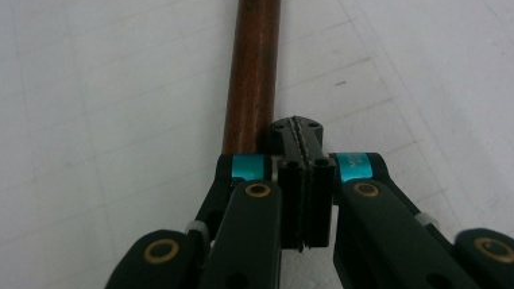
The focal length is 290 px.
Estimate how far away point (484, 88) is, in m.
0.117
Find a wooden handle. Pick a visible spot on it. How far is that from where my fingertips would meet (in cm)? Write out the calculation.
Where the fingertips would meet: at (285, 149), depth ≈ 11.2 cm
Wooden handle: at (254, 62), depth ≈ 9.1 cm
Ahead = object depth - fingertip depth = 9.1 - 11.2 = -2.1 cm
Right of the fingertips ≈ -1.1 cm
Down from the fingertips ≈ -2.8 cm
Distance = √(ahead² + right² + down²) = √((-2.1)² + (-1.1)² + (-2.8)²) = 3.7 cm
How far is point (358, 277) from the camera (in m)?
0.062
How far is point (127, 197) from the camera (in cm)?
11.0
